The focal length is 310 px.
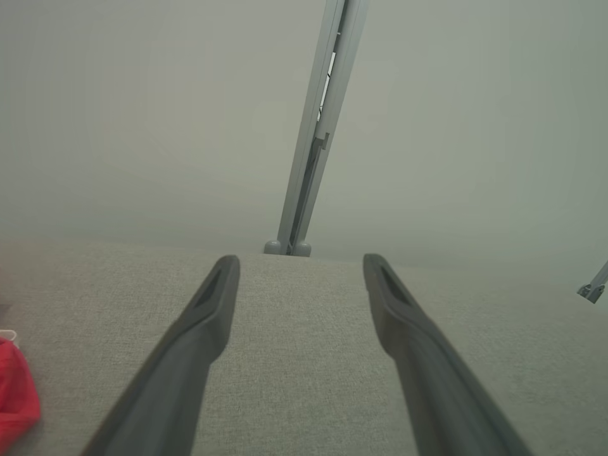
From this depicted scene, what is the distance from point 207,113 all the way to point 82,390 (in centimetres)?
49.8

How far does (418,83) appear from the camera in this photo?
2.060 feet

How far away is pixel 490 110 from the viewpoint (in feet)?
2.213

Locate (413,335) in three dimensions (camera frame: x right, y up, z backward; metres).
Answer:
(0.026, -0.026, -0.072)

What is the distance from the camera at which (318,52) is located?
57.2 cm

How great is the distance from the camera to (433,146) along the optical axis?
695mm

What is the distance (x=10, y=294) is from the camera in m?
0.270

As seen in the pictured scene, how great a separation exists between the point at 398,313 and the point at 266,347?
223 mm

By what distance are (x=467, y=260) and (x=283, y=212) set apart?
55.1 cm

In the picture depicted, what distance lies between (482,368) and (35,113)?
2.525ft

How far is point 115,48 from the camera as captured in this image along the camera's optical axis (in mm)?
510

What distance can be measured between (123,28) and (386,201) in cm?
60.4

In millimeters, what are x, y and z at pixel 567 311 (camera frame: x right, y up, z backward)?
(443, -140, -491)

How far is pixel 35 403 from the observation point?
0.601 feet

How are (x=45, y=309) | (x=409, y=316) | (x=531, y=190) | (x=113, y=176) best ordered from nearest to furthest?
(x=409, y=316), (x=45, y=309), (x=113, y=176), (x=531, y=190)

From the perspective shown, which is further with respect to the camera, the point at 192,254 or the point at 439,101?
the point at 439,101

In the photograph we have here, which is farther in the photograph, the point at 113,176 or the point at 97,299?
the point at 113,176

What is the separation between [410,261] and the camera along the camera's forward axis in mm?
834

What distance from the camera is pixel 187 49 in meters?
0.531

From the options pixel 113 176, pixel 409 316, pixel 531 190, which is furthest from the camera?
pixel 531 190

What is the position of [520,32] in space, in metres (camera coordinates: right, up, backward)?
(0.429, 0.389, -0.600)

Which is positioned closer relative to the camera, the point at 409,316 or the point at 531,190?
the point at 409,316

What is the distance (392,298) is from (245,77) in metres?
0.580
